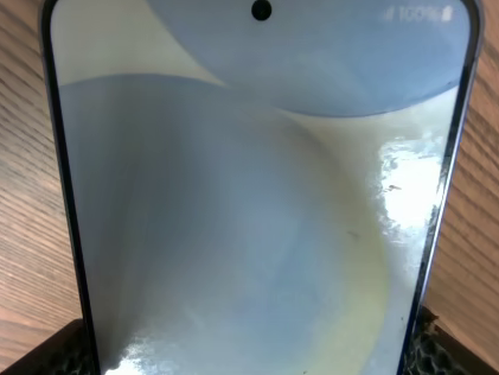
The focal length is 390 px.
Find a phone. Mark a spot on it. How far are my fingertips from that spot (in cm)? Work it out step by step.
Where the fingertips would meet: pixel (229, 341), depth ≈ 9.5 cm
Phone: pixel (257, 108), depth ≈ 6.9 cm
Ahead = object depth − fingertip depth = 6.9 − 9.5 = -2.6 cm
Right of the fingertips ≈ 0.5 cm
Down from the fingertips ≈ -5.1 cm
Distance = √(ahead² + right² + down²) = √((-2.6)² + 0.5² + (-5.1)²) = 5.7 cm
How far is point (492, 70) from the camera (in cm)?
16.5
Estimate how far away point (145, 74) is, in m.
0.068
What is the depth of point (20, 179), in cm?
17.2
